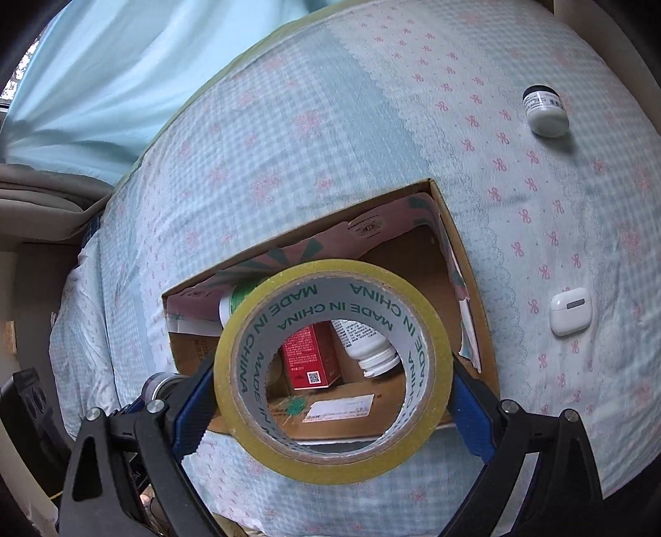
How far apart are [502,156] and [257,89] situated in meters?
0.40

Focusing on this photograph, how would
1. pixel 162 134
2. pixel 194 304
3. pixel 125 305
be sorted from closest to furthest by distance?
pixel 194 304
pixel 162 134
pixel 125 305

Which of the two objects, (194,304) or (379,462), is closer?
(379,462)

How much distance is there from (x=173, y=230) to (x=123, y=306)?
13.14 inches

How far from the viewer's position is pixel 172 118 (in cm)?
46.2

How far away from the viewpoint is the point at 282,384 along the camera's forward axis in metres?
0.30

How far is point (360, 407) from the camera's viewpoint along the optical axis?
0.671ft

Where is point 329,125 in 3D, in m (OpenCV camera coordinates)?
(-0.002, -0.204, 0.284)

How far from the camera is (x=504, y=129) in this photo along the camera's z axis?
198 mm

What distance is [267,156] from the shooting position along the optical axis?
1.051 feet

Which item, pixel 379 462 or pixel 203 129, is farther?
pixel 203 129

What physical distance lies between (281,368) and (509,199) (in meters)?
0.33

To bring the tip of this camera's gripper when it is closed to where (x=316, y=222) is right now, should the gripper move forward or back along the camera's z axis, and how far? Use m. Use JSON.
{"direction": "forward", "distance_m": 0.055}

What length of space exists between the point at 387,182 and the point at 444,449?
31.1cm

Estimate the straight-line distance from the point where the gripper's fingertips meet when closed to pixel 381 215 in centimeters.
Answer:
11.3

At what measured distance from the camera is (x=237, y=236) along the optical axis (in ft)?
1.11

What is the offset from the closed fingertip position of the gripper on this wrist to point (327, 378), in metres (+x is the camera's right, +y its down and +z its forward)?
(-0.005, 0.061, 0.117)

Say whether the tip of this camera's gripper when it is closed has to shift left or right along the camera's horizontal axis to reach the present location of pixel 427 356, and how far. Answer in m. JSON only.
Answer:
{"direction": "right", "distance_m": 0.038}

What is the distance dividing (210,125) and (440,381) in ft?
1.73

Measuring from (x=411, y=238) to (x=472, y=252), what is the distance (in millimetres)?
66

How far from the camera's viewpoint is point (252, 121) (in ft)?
1.11

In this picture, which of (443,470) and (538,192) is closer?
(538,192)

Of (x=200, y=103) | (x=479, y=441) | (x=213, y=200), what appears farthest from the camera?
(x=200, y=103)

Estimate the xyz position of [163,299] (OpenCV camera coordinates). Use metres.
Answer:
(-0.208, 0.021, 0.264)

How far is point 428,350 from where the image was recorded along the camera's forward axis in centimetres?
9.5

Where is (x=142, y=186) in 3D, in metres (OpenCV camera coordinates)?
(-0.490, -0.250, 0.485)

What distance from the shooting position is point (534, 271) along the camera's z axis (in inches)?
7.75
